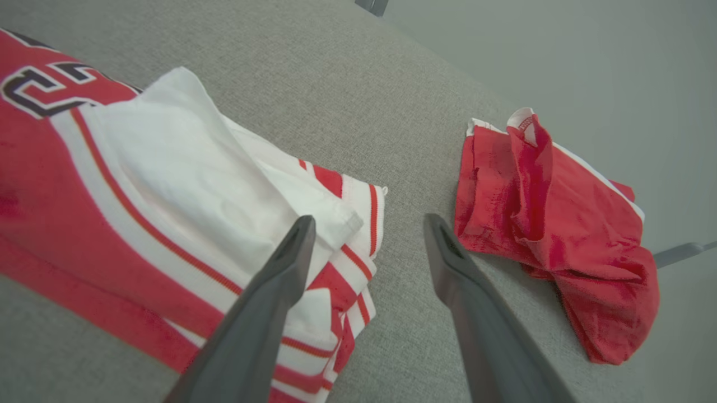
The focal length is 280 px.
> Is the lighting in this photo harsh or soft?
Soft and fairly even
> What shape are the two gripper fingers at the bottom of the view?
They are long and tapered, getting narrower toward blunt tips.
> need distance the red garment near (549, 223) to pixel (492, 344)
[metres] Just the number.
0.140
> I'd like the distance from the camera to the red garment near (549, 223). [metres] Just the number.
0.170
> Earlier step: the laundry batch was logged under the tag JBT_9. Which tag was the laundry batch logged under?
JBT_9
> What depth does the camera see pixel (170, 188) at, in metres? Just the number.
0.117
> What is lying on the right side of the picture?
It is a crumpled piece of red fabric with white trim, which looks like a garment.
